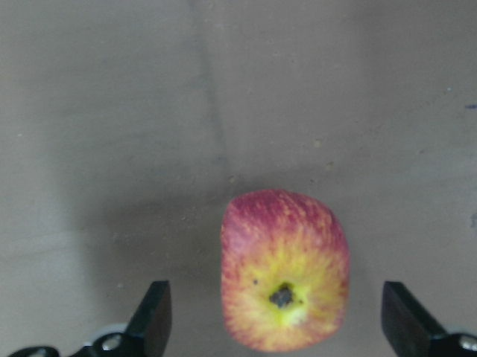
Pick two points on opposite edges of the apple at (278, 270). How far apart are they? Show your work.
True size: about 7.0 cm
Edges: (221, 270), (348, 270)
Size in pixels = 348 - 221 = 127 px
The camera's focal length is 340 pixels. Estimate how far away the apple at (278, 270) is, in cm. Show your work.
Depth = focal length * true size / size in pixels = 340 * 7.0 / 127 = 18.7 cm
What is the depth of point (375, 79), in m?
0.229
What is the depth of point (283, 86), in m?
0.229
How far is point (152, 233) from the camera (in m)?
0.242
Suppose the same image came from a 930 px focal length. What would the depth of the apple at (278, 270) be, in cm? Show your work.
Depth = focal length * true size / size in pixels = 930 * 7.0 / 127 = 51.3 cm
